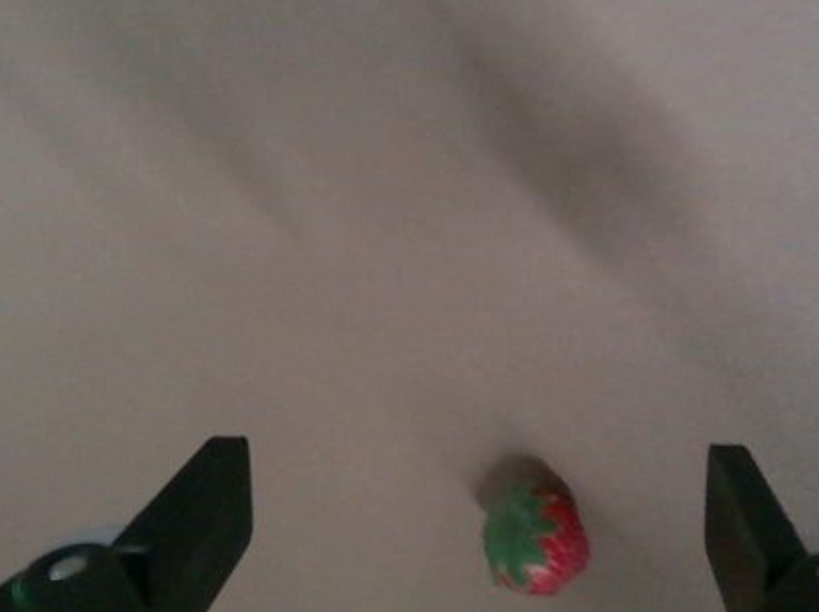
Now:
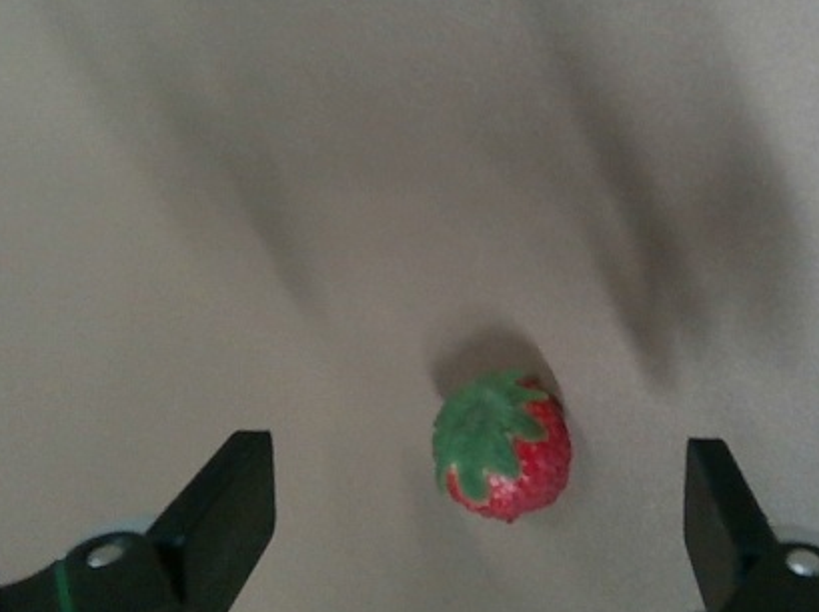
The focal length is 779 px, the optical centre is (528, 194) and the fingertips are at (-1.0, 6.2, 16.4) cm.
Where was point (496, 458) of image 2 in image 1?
[528, 554]
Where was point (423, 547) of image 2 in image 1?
out of view
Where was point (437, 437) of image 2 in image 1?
[487, 546]
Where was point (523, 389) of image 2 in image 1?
[537, 497]
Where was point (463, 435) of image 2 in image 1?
[504, 543]
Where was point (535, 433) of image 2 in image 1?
[552, 528]
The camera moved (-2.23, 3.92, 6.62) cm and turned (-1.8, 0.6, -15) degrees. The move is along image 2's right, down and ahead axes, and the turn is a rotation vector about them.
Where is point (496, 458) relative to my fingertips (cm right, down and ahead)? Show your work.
In image 1: (528, 554)
Lens distortion: small
Corrected for the turn = (528, 554) rotated by (1.8, -0.6, 15) degrees = (431, 512)
Parallax in x = 431 − 496 = -65 px
Pixels from centre = 431 − 528 = -97 px
Depth = (focal length × move right − pixels from centre × move ahead) ÷ parallax = (779 × (-2.23) − (-97) × 6.62) ÷ (-65) = (-1737.17 − (-642.14)) ÷ (-65) = -1095.03 ÷ (-65) = 16.8 cm
Right of the camera = (x − centre x) × depth ÷ focal length = (496 − 528) × 16.8 ÷ 779 = -0.7 cm
Down from the camera = (y − centre y) × depth ÷ focal length = (458 − 194) × 16.8 ÷ 779 = 5.7 cm
Offset = (right, down, depth) − fingertips = (-0.7, 5.7, 16.8) − (-1.0, 6.2, 16.4) = (0.3, -0.5, 0.4) cm
Between the fingers? maybe
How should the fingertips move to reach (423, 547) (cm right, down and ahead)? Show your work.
In image 1: out of view, so can't triangulate
Depth by eye ≈ 20.6 cm
Right of the camera = (x − centre x) × depth ÷ focal length = (423 − 528) × 20.6 ÷ 779 = -2.8 cm
Down from the camera = (y − centre y) × depth ÷ focal length = (547 − 194) × 20.6 ÷ 779 = 9.3 cm
Offset = (right, down, depth) − fingertips = (-2.8, 9.3, 20.6) − (-1.0, 6.2, 16.4) = (-1.8, 3.1, 4.2) cm
Between the fingers? no
